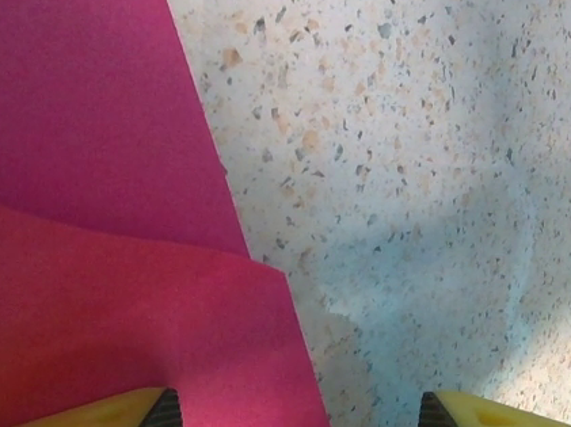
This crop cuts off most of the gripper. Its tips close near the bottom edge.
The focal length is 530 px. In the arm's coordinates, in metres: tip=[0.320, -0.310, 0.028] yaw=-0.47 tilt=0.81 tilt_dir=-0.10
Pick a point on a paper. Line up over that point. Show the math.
Paper: at (3, 316)
Spot straight below the gripper: (242, 381)
Error right in the picture: about -0.042 m
Error up in the picture: about 0.025 m
Picture right, in the arm's axes = (cos(yaw), sin(yaw)) = (cos(-0.47), sin(-0.47)) = (0.892, -0.453)
Picture up, in the arm's axes = (-sin(yaw), cos(yaw)) = (0.453, 0.892)
Move = error right * picture right + error up * picture up = -0.042 * (0.892, -0.453) + 0.025 * (0.453, 0.892) = (-0.026, 0.041) m
Target = tip + move = (0.320, -0.310) + (-0.026, 0.041) = (0.294, -0.269) m
Distance to move = sqrt((-0.026)^2 + 0.041^2) = 0.049 m
Lined up before the move (within 0.02 m)? 0.049 >= 0.02, so no
